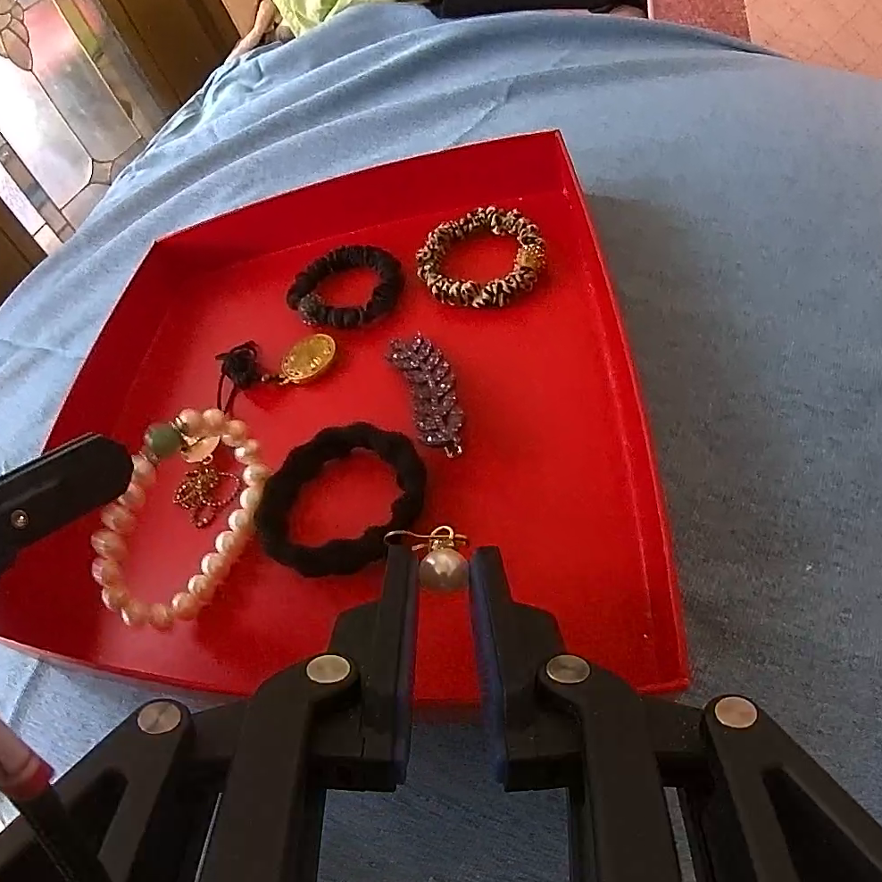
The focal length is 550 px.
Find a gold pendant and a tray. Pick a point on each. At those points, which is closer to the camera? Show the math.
Gold pendant: pixel (309, 357), depth: about 22.1 cm
Tray: pixel (552, 478), depth: about 16.4 cm
Comparison: 16.4 < 22.1
Answer: tray
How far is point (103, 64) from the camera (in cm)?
70.7
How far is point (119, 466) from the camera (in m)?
0.14
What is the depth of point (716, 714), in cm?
6.6
